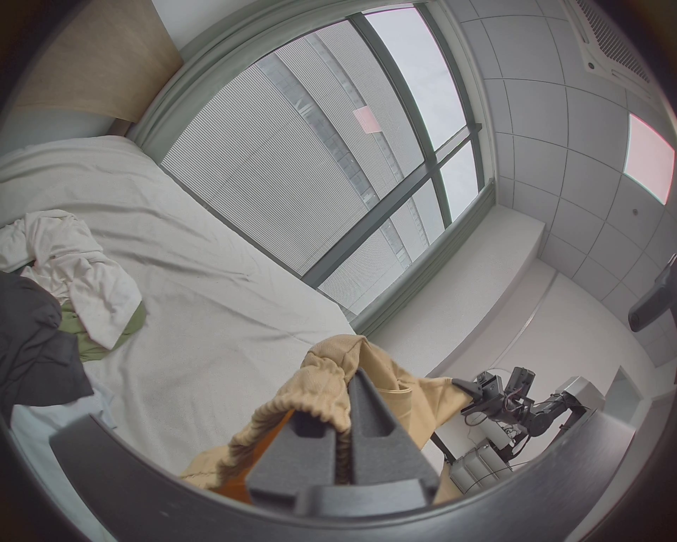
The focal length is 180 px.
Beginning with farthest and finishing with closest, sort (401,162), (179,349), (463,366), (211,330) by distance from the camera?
1. (463,366)
2. (401,162)
3. (211,330)
4. (179,349)

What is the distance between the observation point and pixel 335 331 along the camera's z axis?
1085 mm

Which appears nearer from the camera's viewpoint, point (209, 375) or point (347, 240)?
point (209, 375)

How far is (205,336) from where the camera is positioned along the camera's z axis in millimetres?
342

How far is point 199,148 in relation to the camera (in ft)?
2.48

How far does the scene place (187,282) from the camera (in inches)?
15.86

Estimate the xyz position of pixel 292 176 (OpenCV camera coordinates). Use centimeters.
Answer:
(-29.7, -62.1, 111.0)

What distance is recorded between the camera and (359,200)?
1435 millimetres

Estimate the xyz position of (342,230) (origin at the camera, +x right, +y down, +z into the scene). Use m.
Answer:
(0.046, -0.340, 1.509)

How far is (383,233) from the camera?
157.8cm

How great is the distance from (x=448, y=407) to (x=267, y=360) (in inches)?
17.23

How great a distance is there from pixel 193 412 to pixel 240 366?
0.543ft

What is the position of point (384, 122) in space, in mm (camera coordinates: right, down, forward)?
(363, -1147, 1155)

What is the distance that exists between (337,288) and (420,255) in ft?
3.21

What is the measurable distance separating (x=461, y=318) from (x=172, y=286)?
2.19 m

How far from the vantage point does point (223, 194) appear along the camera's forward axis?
37.68 inches

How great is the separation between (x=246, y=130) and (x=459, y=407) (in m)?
1.43

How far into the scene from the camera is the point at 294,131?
3.149ft

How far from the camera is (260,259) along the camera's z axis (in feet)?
3.29

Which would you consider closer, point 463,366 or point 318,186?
point 318,186

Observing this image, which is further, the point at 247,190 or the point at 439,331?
the point at 439,331

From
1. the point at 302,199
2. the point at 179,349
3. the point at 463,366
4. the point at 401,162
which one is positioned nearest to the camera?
the point at 179,349

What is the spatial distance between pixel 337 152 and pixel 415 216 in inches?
37.94
